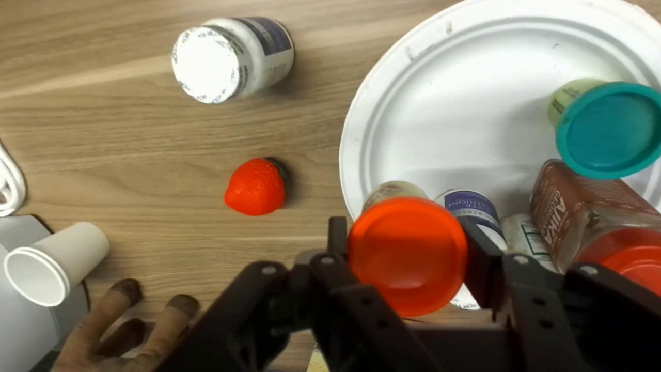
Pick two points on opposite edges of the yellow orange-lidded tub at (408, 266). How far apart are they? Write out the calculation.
Real span ~ 5.0 cm
Edges: (362, 207), (456, 293)
Span in pixels = sqrt((456 - 362)**2 + (293 - 207)**2) = 127 px
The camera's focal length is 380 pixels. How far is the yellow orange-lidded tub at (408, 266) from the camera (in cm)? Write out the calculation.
Distance = focal length * real span / span in pixels = 380 * 5.0 / 127 = 15.0 cm
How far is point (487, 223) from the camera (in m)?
0.237
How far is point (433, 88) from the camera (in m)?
0.254
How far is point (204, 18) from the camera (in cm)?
27.2
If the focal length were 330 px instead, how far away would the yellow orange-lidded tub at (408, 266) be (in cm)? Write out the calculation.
Distance = focal length * real span / span in pixels = 330 * 5.0 / 127 = 13.0 cm
